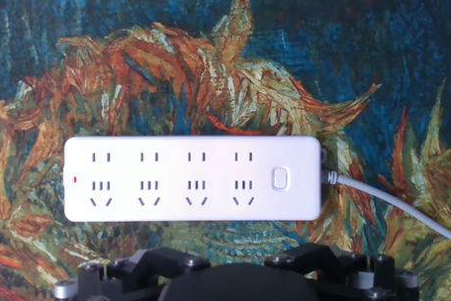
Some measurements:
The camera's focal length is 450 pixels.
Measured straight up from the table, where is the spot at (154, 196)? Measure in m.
Around 0.029 m.

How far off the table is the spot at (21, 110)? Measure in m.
Around 0.000 m.

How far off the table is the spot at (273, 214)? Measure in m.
Around 0.027 m.

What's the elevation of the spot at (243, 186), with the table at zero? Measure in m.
Around 0.029 m.

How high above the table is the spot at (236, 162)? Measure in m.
Around 0.028 m.

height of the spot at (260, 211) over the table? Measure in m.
Around 0.027 m.

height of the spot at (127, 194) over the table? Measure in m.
Around 0.029 m.

